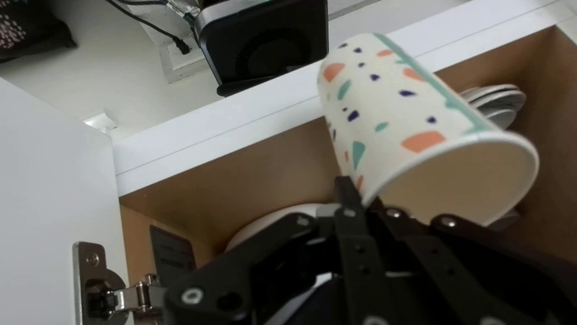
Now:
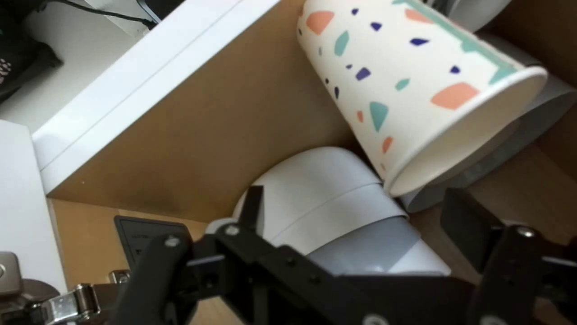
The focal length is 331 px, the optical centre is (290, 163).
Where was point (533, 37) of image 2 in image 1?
hidden
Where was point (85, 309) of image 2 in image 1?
[143, 303]
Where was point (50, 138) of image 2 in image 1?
[127, 152]
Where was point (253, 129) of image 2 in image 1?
[281, 182]
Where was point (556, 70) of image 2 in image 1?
hidden
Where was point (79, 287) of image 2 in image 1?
[140, 284]
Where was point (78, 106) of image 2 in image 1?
[159, 132]
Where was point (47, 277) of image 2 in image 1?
[119, 271]
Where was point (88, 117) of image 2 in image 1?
[167, 144]
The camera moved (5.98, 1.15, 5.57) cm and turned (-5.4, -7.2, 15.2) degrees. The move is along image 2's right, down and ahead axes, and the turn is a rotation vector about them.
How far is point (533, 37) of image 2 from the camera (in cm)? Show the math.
In image 1: hidden, so can't triangulate
Depth ≈ 28.1 cm
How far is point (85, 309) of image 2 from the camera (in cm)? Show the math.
In image 1: (143, 303)
Lens distortion: small
Without the rotation = (143, 303) rotated by (5.4, 7.2, -15.2) degrees = (228, 289)
Disparity in x = 228 − 85 = 143 px
Pixels from centre = 228 − 290 = -62 px
Depth = (focal length × move right − pixels from centre × move ahead) / disparity = (331 × 5.98 − (-62) × 5.57) / 143 = (1979.38 − (-345.34)) / 143 = 2324.72 / 143 = 16.3 cm
